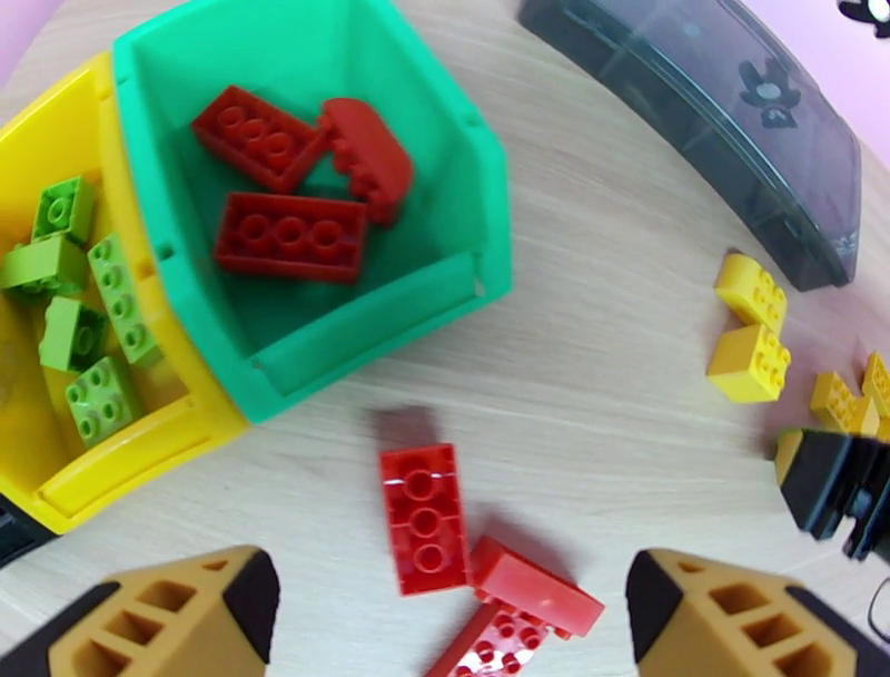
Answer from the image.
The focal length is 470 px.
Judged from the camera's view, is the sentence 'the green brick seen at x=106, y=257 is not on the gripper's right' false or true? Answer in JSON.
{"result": "true"}
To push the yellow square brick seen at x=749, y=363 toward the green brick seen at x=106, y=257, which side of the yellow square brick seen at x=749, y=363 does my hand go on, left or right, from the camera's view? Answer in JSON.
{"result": "right"}
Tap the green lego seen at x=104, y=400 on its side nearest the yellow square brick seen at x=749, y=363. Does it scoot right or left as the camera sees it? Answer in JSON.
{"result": "left"}
